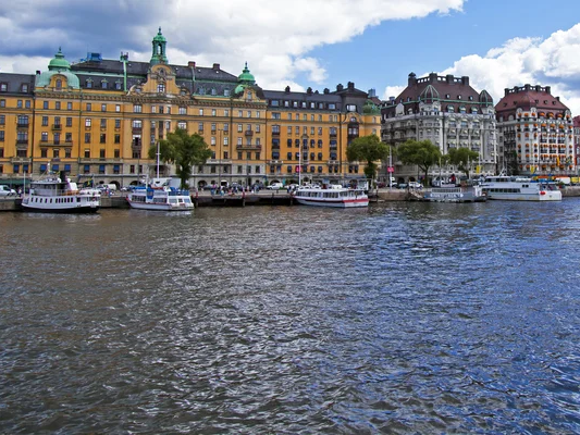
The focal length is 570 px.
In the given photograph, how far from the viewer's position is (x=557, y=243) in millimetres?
47396

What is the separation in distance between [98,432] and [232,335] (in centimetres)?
781

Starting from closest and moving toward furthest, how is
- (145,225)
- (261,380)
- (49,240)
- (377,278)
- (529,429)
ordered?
(529,429), (261,380), (377,278), (49,240), (145,225)

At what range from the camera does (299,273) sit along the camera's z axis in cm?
3319

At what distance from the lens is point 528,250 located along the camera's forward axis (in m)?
42.7

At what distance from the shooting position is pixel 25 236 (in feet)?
168

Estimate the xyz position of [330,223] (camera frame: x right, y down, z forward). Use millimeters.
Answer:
(4752, 713, 67380)

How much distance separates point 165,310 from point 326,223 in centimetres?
4413

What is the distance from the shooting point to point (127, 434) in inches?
530

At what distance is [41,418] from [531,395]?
13001 mm

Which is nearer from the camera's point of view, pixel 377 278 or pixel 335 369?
pixel 335 369

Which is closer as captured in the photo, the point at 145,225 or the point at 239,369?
the point at 239,369

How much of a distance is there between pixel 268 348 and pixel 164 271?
15.5 metres

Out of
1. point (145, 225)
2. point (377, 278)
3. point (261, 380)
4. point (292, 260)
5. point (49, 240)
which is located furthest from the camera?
point (145, 225)

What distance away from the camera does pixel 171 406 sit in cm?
1504

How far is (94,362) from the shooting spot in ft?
58.9

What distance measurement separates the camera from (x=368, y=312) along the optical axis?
78.9 feet

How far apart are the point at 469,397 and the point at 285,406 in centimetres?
509

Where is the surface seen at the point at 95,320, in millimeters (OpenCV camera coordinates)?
(-7739, 4088, 22664)

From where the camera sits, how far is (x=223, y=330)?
21.7m

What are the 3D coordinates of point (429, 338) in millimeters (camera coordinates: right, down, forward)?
(5026, 4381, 20598)

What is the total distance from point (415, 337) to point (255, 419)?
27.5 ft

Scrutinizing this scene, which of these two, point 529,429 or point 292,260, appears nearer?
point 529,429
